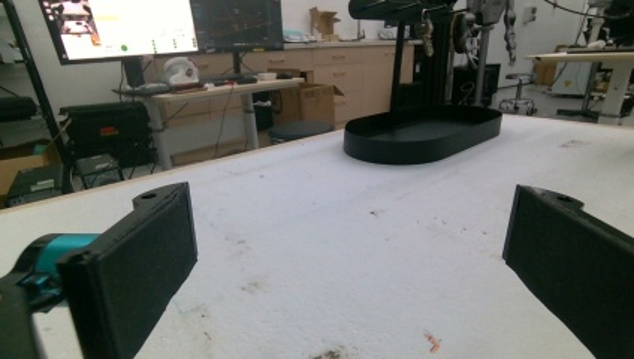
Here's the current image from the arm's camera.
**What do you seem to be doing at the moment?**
Holding your gripper open over a table

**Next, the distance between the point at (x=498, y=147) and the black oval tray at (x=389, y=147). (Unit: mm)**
about 172 millimetres

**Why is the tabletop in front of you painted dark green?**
It isn't; the tabletop is white with some dirty marks.

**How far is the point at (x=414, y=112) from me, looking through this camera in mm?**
about 595 millimetres

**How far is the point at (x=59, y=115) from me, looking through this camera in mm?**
about 2447 millimetres

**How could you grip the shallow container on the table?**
Pinch its thin rim from above

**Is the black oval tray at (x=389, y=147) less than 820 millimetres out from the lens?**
yes

